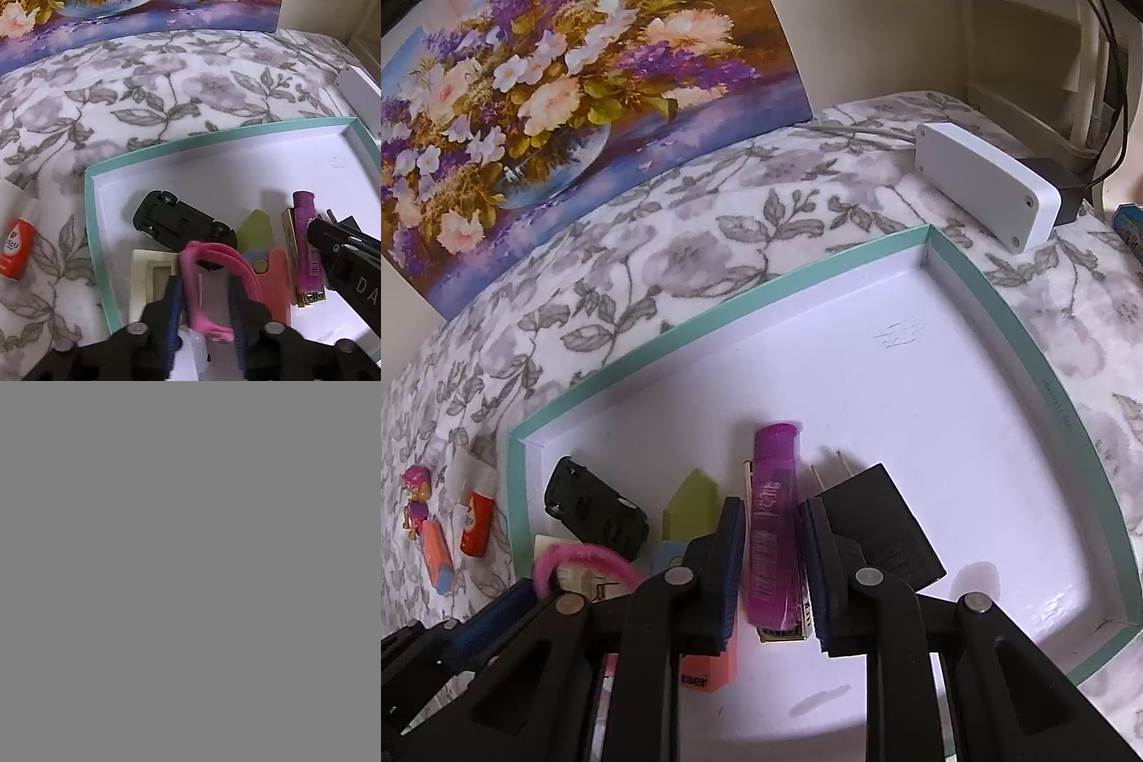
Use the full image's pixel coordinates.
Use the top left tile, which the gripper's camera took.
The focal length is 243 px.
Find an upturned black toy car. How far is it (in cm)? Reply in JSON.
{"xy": [180, 221], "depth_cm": 16.6}
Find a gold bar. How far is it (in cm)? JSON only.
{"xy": [292, 261], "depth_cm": 17.8}
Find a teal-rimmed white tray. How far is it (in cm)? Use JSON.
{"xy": [93, 225], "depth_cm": 16.4}
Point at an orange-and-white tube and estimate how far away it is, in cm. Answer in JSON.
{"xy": [14, 245], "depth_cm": 15.7}
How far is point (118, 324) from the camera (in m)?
0.145
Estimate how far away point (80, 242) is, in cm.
18.3
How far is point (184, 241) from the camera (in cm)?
16.2
